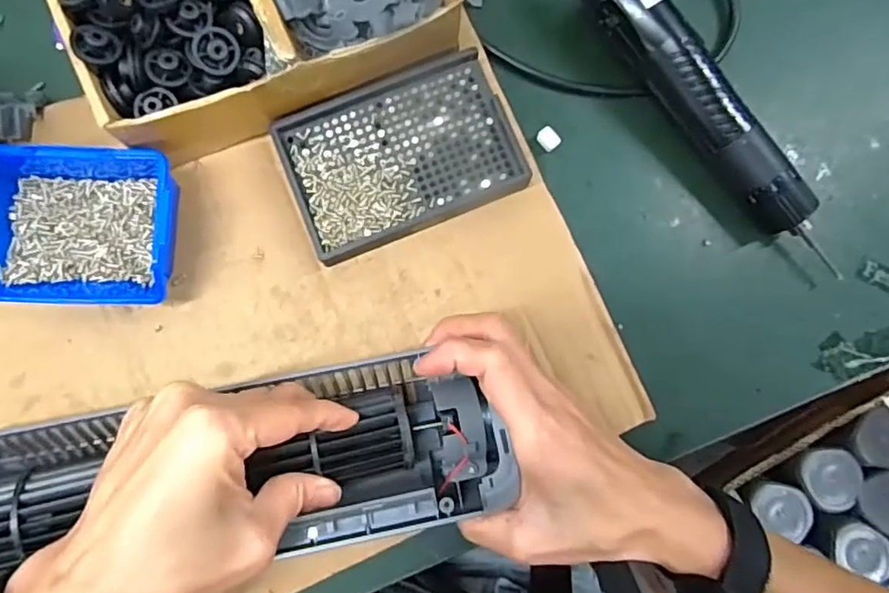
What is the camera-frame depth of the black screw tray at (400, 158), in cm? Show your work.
Edge pixels: (296, 196), (506, 112)
True size across the view ≈ 14.0 cm
Size in pixels = sqrt((506 - 296)^2 + (196 - 112)^2) = 226 px
Focal length ≈ 590 px
Distance from the camera = focal length * true size / size in pixels = 590 * 14.0 / 226 = 36.5 cm
